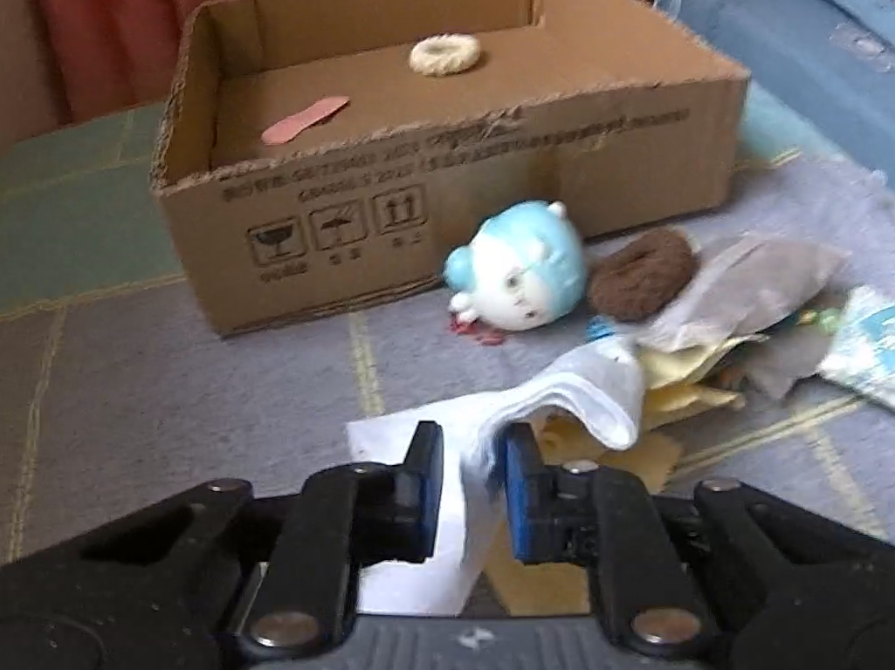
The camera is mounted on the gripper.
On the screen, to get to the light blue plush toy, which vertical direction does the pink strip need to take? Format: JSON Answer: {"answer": "down"}
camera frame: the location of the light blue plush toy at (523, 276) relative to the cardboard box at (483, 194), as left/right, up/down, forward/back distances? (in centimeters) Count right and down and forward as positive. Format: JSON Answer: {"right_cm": 1.4, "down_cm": 3.2, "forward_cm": -2.2}
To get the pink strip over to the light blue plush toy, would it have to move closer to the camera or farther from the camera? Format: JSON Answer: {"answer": "closer"}
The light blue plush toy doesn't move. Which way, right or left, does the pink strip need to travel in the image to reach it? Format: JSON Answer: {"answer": "right"}
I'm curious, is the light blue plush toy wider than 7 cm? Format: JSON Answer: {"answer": false}
